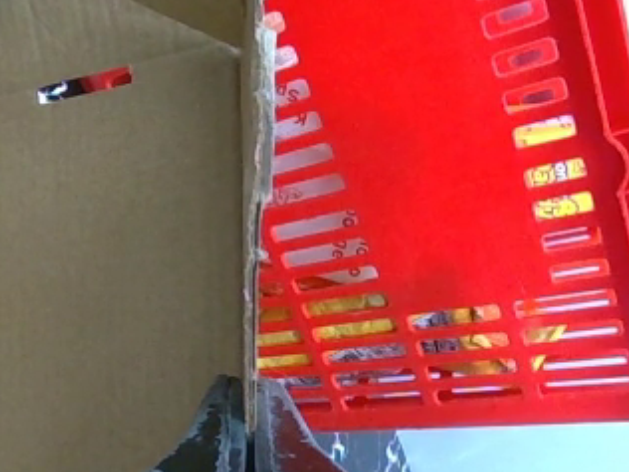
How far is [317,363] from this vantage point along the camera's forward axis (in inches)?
15.92

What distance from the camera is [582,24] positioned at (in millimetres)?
294

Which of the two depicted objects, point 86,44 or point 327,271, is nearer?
point 86,44

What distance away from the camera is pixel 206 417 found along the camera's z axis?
0.117 meters

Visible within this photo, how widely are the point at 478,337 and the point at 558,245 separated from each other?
2.79 inches

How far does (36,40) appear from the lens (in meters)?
0.198

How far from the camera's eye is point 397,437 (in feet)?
2.478

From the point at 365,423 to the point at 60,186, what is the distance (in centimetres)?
26.5

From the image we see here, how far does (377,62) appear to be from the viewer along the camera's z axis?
1.075ft

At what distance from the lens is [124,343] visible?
176 millimetres

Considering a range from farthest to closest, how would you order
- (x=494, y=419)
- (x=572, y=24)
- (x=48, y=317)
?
(x=494, y=419) > (x=572, y=24) > (x=48, y=317)

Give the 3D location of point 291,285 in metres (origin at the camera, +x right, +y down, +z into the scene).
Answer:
(-0.012, 0.025, 0.388)

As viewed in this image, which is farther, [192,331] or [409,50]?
[409,50]

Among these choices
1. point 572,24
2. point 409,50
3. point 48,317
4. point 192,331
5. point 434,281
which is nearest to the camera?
point 192,331

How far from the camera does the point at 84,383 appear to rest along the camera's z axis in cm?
18.1

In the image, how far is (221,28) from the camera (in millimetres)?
166

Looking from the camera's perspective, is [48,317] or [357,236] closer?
[48,317]

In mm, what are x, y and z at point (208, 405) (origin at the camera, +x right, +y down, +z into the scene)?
(-17, 27, 123)

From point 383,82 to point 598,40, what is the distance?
83 millimetres

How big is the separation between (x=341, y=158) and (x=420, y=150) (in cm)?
3.5

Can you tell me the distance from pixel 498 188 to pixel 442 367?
0.106 m

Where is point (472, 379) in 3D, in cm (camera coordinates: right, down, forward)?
(7.8, 7.1, 38.7)

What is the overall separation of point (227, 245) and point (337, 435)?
45.9cm
